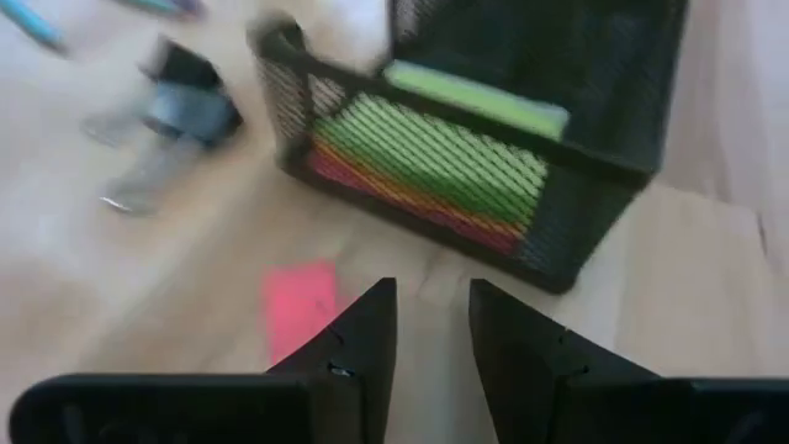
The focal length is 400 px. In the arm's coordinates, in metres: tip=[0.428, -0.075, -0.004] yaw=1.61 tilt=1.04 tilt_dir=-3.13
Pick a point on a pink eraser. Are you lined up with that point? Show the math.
Pink eraser: at (300, 287)
Going straight down, the gripper lands at: (427, 315)
Offset right in the image ~ -0.039 m
Offset up in the image ~ 0.007 m
Image right, in the arm's axes = (cos(yaw), sin(yaw)) = (cos(1.61), sin(1.61)) = (-0.039, 0.999)
Image up, in the arm's axes = (-sin(yaw), cos(yaw)) = (-0.999, -0.039)
Move = offset right * image right + offset up * image up = -0.039 * (-0.039, 0.999) + 0.007 * (-0.999, -0.039) = (-0.005, -0.039) m
New position = tip + move = (0.428, -0.075) + (-0.005, -0.039) = (0.423, -0.114) m
Distance to move = sqrt((-0.005)**2 + (-0.039)**2) = 0.039 m
Lined up (within 0.02 m)? 0.039 >= 0.02, so no
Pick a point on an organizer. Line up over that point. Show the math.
Organizer: at (513, 189)
Going straight down, the gripper lands at: (427, 315)
Offset right in the image ~ 0.020 m
Offset up in the image ~ 0.020 m
Image right, in the arm's axes = (cos(yaw), sin(yaw)) = (cos(1.61), sin(1.61)) = (-0.039, 0.999)
Image up, in the arm's axes = (-sin(yaw), cos(yaw)) = (-0.999, -0.039)
Move = offset right * image right + offset up * image up = 0.020 * (-0.039, 0.999) + 0.020 * (-0.999, -0.039) = (-0.021, 0.019) m
New position = tip + move = (0.428, -0.075) + (-0.021, 0.019) = (0.407, -0.056) m
Distance to move = sqrt((-0.021)**2 + 0.019**2) = 0.028 m
Already lined up (within 0.02 m)? 0.028 >= 0.02, so no
